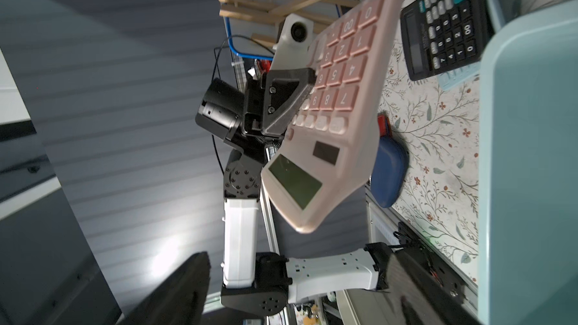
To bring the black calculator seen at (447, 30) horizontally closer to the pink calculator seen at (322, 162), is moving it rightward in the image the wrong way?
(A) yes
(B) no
A

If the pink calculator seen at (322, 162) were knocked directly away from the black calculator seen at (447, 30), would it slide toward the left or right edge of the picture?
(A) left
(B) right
A

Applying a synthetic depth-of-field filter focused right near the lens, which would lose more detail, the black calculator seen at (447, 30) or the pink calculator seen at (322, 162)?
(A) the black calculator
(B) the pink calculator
A

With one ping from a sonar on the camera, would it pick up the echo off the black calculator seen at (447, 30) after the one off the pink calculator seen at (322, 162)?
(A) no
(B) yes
B

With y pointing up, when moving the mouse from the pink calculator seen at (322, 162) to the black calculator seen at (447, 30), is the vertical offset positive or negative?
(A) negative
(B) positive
B

